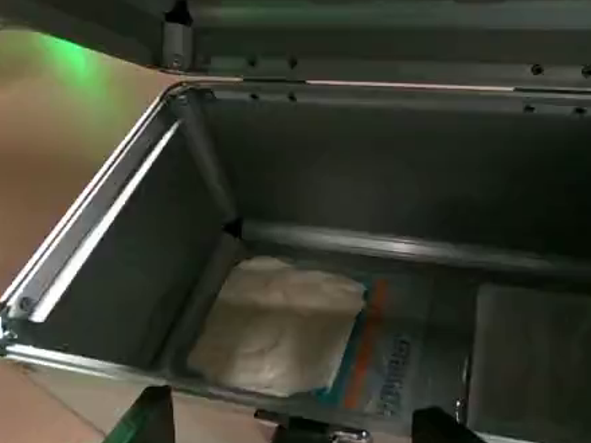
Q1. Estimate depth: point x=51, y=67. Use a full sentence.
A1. The z-distance from the camera to point x=51, y=67 is 59 cm.

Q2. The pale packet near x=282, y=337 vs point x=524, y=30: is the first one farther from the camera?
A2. yes

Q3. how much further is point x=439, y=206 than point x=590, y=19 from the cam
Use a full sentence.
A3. Along the depth axis, point x=439, y=206 lies beyond point x=590, y=19 by 8 cm.

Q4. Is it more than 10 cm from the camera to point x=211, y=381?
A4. yes

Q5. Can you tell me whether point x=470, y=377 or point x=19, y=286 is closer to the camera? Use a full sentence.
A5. For point x=470, y=377 versus point x=19, y=286, closer to the camera is point x=19, y=286.

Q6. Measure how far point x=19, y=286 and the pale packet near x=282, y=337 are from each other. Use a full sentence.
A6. Point x=19, y=286 and the pale packet near x=282, y=337 are 14 cm apart.

